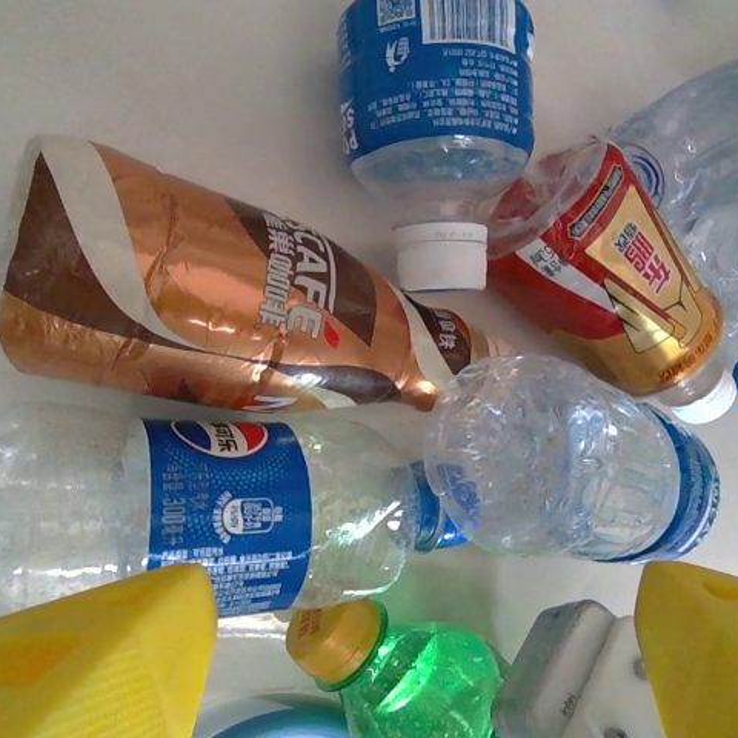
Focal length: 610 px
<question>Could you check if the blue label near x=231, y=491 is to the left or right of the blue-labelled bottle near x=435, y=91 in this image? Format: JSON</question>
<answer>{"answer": "left"}</answer>
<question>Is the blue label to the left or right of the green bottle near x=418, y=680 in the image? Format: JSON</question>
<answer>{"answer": "left"}</answer>
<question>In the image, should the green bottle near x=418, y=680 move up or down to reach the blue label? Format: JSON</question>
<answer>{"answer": "up"}</answer>
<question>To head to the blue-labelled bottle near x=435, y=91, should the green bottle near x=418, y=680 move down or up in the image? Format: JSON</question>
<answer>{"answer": "up"}</answer>
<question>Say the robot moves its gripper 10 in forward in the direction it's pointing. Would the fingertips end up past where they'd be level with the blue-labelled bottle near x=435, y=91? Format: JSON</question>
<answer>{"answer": true}</answer>
